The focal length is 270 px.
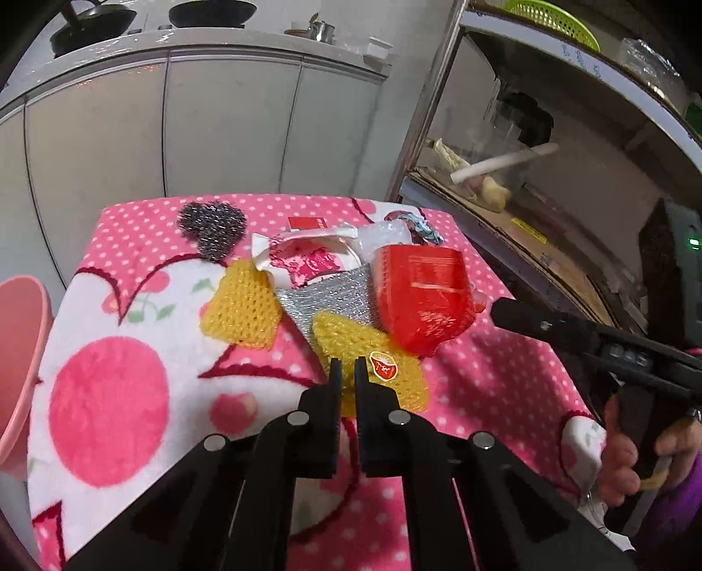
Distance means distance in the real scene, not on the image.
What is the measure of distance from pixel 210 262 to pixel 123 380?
133mm

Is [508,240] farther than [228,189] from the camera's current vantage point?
No

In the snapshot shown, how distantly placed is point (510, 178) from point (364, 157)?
0.708 m

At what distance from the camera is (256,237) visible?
0.190 metres

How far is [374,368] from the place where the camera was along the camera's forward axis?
0.462 feet

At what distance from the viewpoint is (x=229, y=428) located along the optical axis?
0.137 metres

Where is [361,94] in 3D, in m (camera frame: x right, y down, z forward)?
(0.044, -0.738, 0.776)

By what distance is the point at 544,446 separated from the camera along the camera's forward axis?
16.6 centimetres

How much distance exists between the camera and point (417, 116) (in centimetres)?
41.2

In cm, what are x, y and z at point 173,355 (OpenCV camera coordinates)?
(-12.2, 4.0, 15.6)

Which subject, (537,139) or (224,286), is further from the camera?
(537,139)

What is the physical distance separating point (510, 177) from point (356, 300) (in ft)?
1.593

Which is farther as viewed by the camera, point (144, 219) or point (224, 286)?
point (144, 219)

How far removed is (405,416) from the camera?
3.01 inches

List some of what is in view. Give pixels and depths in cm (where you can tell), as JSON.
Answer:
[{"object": "red mesh bag", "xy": [421, 299]}, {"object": "silver mesh sheet", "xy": [325, 303]}, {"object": "pink dotted tablecloth", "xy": [483, 374], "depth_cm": 21.5}, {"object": "yellow foam net", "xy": [351, 341]}]

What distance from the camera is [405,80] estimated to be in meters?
0.730

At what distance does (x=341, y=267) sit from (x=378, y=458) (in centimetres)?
16.9

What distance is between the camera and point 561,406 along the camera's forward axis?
0.202m
